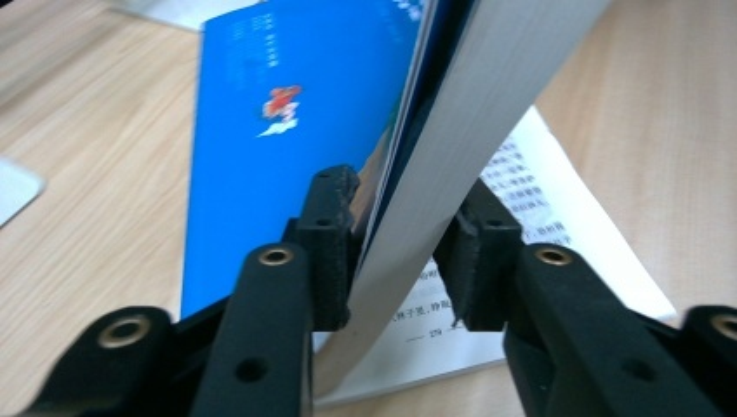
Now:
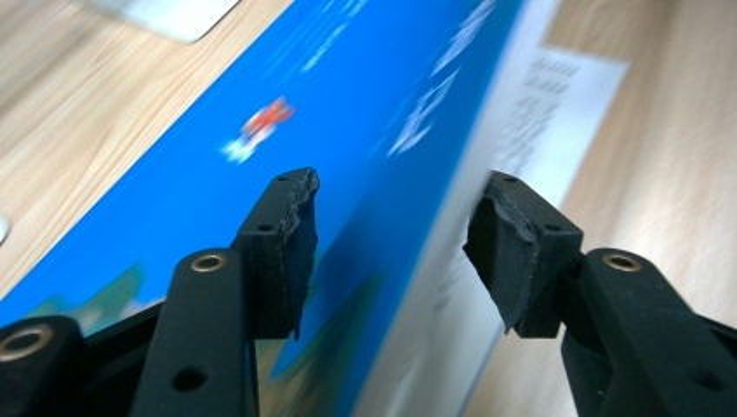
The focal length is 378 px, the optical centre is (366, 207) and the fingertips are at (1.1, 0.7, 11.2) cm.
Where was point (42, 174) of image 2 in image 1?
[75, 139]
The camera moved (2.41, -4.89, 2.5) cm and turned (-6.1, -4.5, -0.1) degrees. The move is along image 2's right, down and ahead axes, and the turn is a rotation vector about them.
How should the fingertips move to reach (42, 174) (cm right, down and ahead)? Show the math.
Same point in image 1: (75, 139)
Lens distortion: small
With the camera's turn undone = (75, 139) rotated by (6.1, 4.5, 0.1) degrees = (114, 101)
Parallax in y = 101 - 174 = -73 px
Pixels from centre = 101 - 207 = -106 px
Depth = (focal length * move down - pixels from centre * move ahead) / parallax = (378 * (-4.89) - (-106) * 2.5) / (-73) = (-1848.42 - (-265)) / (-73) = -1583.42 / (-73) = 21.7 cm
Right of the camera: about -18.9 cm
Down from the camera: about -1.9 cm
From the fingertips = (right, down, depth) - fingertips = (-18.9, -1.9, 21.7) - (1.1, 0.7, 11.2) = (-20.0, -2.6, 10.5) cm
Would the fingertips close on that exact spot? no
